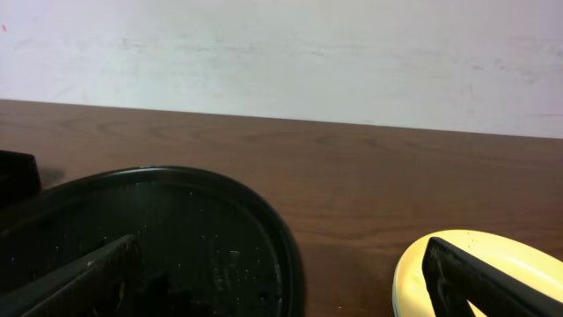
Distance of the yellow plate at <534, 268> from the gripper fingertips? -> 0.278 m.
